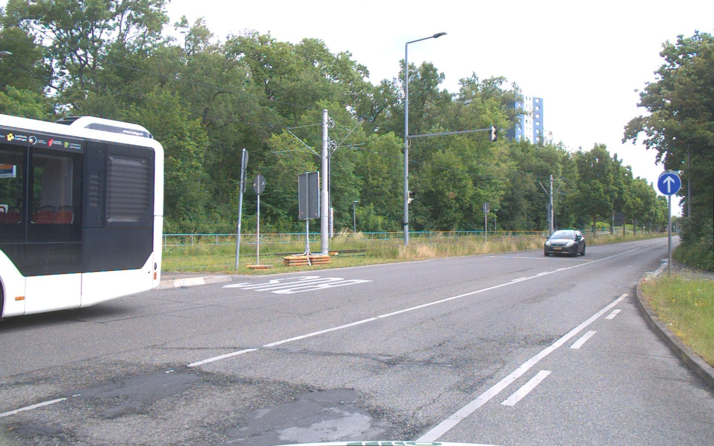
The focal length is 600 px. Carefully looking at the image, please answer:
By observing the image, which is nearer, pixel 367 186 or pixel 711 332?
pixel 711 332

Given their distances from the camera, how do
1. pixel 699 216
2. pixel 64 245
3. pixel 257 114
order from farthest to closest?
pixel 257 114 > pixel 699 216 > pixel 64 245

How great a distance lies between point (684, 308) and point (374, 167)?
53275 mm

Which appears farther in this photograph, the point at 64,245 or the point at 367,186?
the point at 367,186

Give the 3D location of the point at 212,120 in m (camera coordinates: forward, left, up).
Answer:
(60.54, 15.12, 9.52)

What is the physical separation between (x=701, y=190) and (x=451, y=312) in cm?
2899

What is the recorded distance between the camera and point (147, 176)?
10.3 m

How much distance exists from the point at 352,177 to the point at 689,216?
30.8 meters

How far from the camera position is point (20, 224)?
9.93 m

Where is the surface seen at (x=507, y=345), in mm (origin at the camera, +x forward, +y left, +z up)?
(7938, -1913, -1585)

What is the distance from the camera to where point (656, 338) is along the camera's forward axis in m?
8.55

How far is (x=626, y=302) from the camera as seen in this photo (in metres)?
12.9

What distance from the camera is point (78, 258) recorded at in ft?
29.8

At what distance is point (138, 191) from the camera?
33.1 ft

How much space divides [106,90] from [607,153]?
183ft

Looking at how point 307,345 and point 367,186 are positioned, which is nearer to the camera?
point 307,345

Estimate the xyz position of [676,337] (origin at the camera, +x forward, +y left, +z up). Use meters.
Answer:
(8.09, -4.22, -1.52)

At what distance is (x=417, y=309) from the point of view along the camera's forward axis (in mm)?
11413

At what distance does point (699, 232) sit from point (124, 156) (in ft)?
95.2

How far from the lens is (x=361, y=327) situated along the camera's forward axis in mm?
9241

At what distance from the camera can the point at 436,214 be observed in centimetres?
7353

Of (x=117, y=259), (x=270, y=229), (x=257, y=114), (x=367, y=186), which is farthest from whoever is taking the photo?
(x=367, y=186)

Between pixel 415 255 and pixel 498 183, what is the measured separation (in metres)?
49.9
